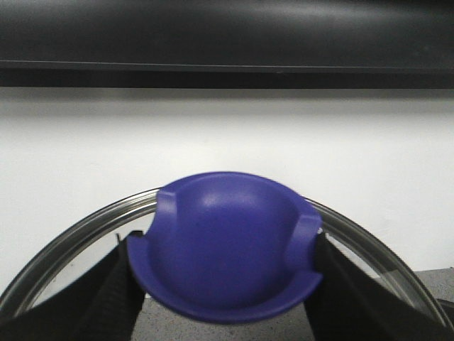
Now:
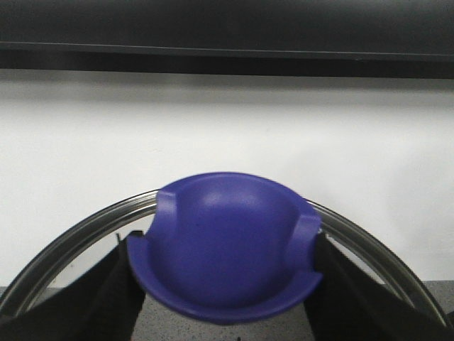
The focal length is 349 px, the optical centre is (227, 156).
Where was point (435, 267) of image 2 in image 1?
hidden
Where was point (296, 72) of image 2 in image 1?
[224, 85]
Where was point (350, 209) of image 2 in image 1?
hidden
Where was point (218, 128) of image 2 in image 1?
[156, 140]
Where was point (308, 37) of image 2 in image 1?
[232, 52]
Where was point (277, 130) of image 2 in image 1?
[214, 139]
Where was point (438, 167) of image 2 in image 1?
[363, 168]
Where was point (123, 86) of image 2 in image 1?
[54, 100]
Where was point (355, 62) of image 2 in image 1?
[276, 75]
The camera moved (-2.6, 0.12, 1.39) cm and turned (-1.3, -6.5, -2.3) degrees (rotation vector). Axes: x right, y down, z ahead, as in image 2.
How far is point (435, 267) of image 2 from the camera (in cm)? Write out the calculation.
Same point in image 1: hidden, so can't triangulate
Depth by eye: about 49.7 cm
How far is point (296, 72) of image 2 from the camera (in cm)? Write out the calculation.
Same point in image 1: (224, 85)
Lens distortion: small
Corrected for the turn = (224, 85) rotated by (1.3, 6.5, 2.3) degrees = (267, 77)
Shift in x = 267 - 296 = -29 px
Pixels from centre = 267 - 227 = 40 px
Depth = (focal length * move right - pixels from centre * move ahead) / shift = (349 * (-2.6) - 40 * 1.39) / (-29) = (-907.4 - 55.6) / (-29) = -963 / (-29) = 33.2 cm
